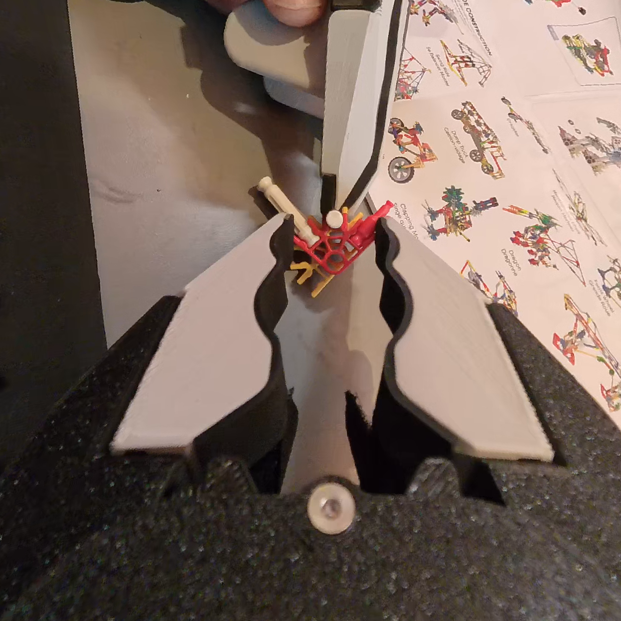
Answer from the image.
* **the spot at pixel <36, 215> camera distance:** 12.5cm
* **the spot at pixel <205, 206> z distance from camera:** 15.9cm
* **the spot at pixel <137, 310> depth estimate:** 14.5cm
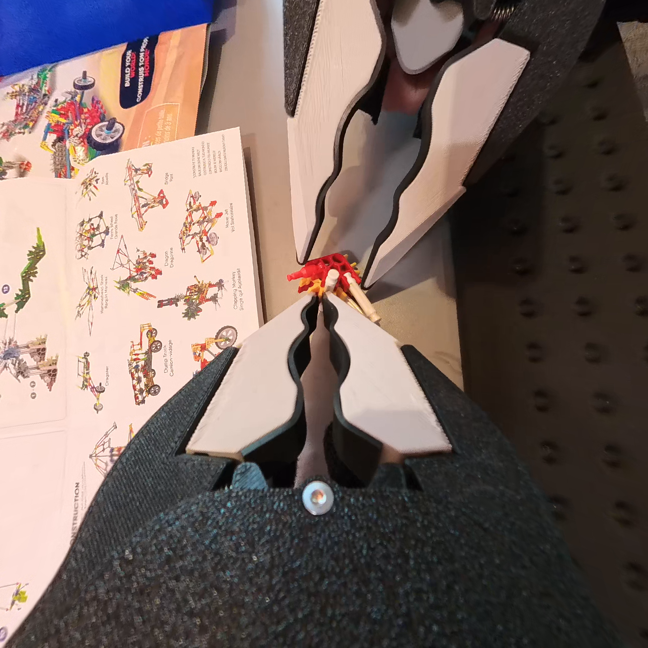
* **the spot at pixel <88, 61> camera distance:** 23.9cm
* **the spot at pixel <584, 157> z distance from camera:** 14.3cm
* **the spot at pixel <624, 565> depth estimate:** 10.7cm
